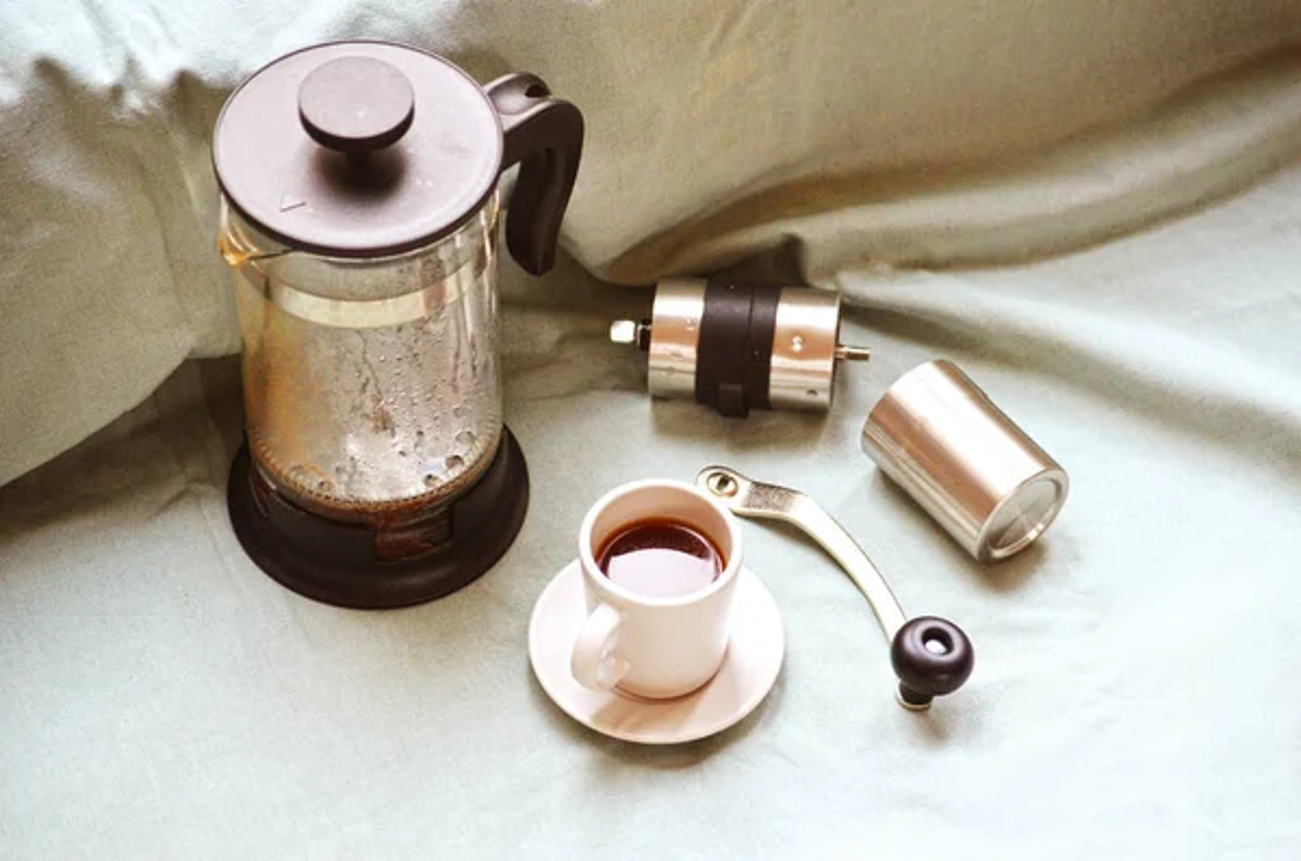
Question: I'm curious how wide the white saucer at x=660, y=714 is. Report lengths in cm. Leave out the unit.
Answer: 10.1

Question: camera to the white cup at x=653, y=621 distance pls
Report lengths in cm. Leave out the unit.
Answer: 99.9

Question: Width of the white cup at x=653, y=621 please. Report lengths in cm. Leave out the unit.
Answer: 5.8

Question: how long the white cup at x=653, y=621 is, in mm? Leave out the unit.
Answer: 85

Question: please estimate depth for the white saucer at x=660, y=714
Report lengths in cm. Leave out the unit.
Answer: 104.1

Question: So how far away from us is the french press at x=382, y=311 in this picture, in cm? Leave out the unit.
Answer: 99.5

